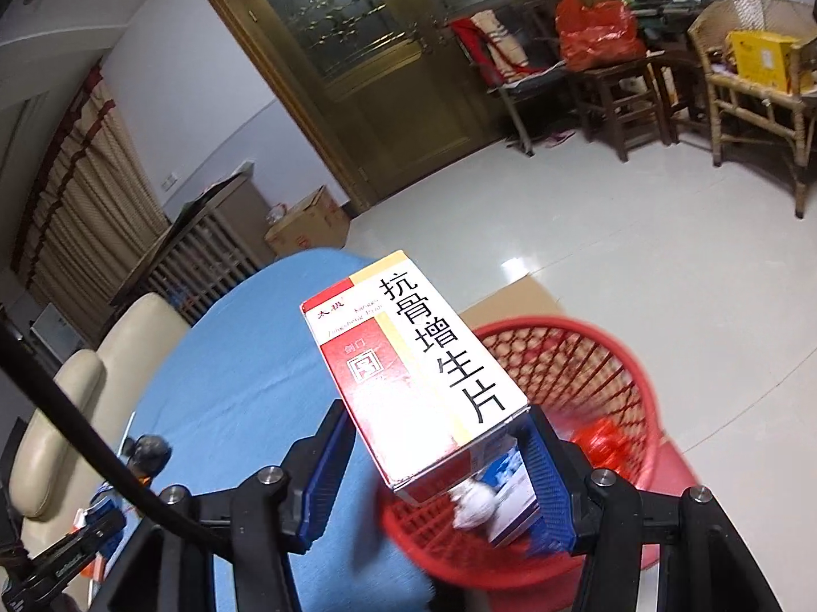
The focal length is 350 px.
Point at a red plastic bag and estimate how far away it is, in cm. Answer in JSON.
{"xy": [599, 35], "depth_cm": 104.4}
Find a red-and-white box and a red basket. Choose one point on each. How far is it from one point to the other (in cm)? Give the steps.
Red-and-white box: at (431, 402), depth ≈ 9.9 cm
Red basket: at (570, 369), depth ≈ 32.3 cm
Gap across the image ≈ 14.0 cm
Depth gap = 32.3 − 9.9 = 22.4 cm
Total distance = √(gap across the image² + depth gap²) = √(14.0² + 22.4²) = 26.4 cm
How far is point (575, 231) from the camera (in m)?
1.287
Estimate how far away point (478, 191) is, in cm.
194.1
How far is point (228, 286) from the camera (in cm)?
210.6
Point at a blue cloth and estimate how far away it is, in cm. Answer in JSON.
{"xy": [247, 384], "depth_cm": 41.5}
